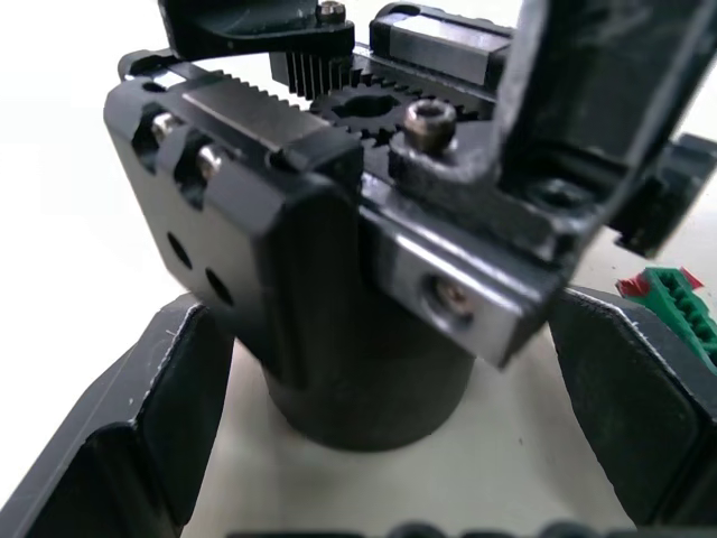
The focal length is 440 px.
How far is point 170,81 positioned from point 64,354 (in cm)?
7.2

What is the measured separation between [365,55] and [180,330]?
0.054 m

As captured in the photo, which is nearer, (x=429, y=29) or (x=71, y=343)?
(x=429, y=29)

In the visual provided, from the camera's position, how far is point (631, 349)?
67 mm

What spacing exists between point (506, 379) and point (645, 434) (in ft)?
0.119

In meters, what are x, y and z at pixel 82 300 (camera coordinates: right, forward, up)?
(-0.071, 0.111, -0.008)

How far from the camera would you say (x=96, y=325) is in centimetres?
10.6

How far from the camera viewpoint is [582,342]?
0.262ft

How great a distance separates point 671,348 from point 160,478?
0.247 feet

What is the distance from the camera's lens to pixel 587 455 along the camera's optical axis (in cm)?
8.7

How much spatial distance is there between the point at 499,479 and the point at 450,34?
0.079 meters

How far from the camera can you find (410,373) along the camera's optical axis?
71 millimetres

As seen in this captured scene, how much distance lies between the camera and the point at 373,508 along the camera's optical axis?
81mm

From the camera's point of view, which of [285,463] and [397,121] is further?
[285,463]

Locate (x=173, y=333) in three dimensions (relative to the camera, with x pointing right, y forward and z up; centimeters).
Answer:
(-2.9, 6.8, -1.0)

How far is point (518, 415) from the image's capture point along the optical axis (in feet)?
0.307

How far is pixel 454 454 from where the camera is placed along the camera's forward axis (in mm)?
88

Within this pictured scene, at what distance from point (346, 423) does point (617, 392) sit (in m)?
0.046

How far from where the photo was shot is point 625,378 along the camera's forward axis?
6.9 cm

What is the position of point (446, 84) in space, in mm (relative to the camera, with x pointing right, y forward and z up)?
(13, 66, 28)

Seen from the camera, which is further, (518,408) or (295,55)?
(518,408)
